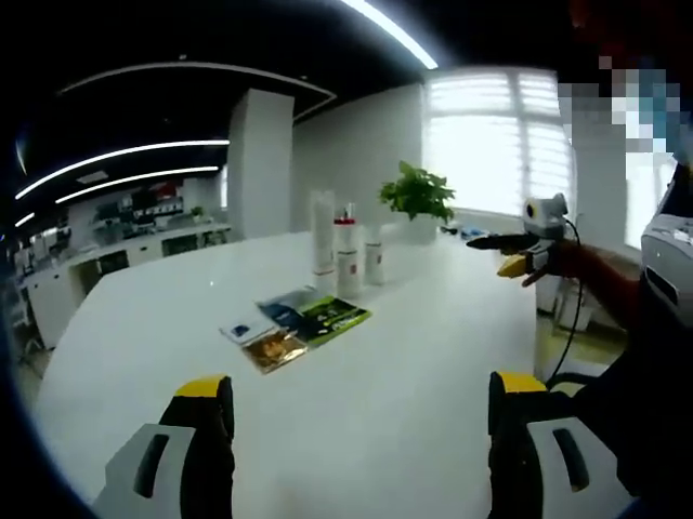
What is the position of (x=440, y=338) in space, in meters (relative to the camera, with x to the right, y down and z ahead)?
(0.107, 0.085, 0.274)

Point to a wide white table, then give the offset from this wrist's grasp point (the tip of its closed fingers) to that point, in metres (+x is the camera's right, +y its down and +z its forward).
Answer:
(356, 412), offset (0.002, 0.068, 0.045)

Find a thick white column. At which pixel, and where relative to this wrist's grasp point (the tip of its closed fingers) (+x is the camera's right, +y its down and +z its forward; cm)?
(261,162), offset (-116.8, -139.5, 227.3)

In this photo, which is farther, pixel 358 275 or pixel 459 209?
pixel 459 209

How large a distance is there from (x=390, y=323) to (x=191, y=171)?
559.3 cm

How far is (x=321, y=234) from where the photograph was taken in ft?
1.333

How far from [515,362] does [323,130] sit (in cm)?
386.7

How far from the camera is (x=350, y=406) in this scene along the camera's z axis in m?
0.176

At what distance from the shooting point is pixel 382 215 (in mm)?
2838

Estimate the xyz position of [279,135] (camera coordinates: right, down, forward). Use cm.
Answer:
(-99.5, -176.2, 244.8)

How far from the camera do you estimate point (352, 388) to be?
7.77 inches

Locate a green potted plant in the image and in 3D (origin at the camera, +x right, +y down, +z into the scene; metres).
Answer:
(413, 195), at (0.253, -0.353, 0.982)

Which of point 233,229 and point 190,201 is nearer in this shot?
point 233,229

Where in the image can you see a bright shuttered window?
[493, 141]

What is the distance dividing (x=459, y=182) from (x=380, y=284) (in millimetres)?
2182

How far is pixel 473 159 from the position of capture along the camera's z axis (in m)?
1.944

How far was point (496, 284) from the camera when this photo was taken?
458 mm

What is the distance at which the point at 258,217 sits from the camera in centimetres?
256.2

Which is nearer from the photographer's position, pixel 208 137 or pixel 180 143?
pixel 180 143

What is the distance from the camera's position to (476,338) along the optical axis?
267 mm

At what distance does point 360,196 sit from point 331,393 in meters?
3.029
